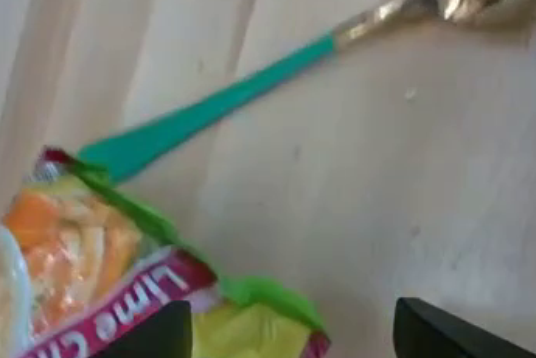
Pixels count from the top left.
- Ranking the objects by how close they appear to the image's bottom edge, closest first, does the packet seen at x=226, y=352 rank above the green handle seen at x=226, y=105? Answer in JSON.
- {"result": "yes"}
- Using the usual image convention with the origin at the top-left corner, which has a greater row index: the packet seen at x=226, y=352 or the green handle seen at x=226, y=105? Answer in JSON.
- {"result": "the packet"}
